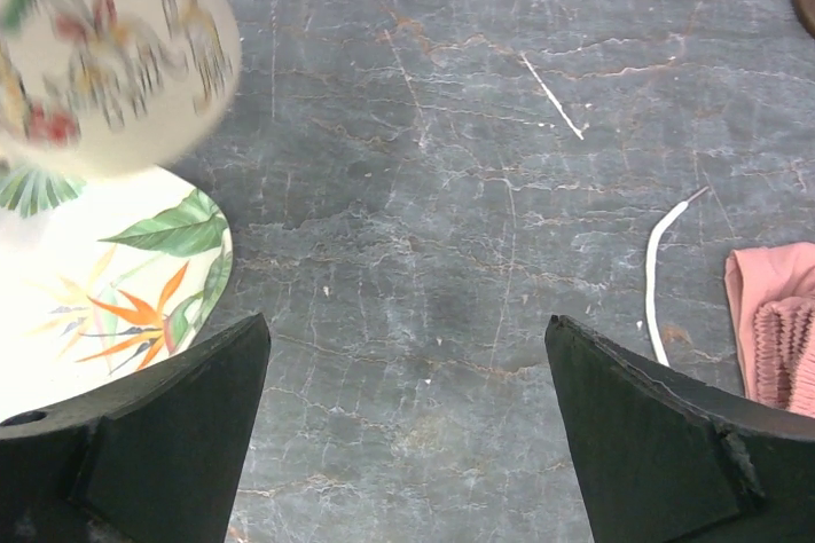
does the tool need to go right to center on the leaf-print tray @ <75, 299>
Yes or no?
No

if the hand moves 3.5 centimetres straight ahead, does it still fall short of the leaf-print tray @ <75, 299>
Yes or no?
Yes

